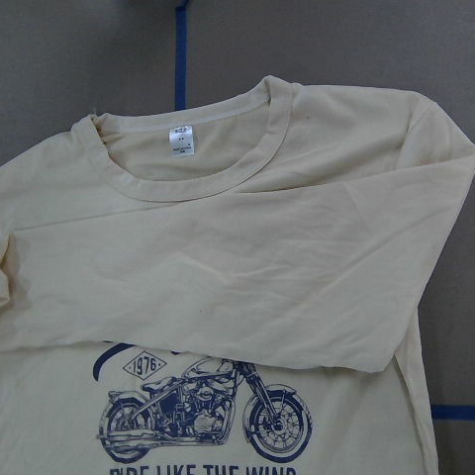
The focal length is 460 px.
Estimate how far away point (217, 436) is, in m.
0.347
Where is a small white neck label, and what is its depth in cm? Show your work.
Location: (181, 136)
Edge pixels: (180, 127), (183, 154)
Apparent span = sqrt((183 - 180)^2 + (154 - 127)^2) = 27 px
True span ≈ 2.4 cm
Depth = focal length * true span / apparent span = 460 * 2.4 / 27 = 40.9 cm
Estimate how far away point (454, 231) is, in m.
0.337
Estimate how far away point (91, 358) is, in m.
0.381
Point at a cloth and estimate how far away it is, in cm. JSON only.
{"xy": [194, 282], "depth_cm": 37.0}
